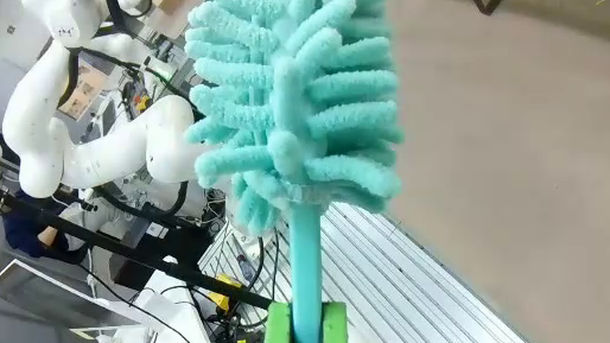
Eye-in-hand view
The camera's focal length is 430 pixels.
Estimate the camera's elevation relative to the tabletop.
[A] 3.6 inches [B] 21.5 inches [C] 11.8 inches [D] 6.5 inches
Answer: [B]
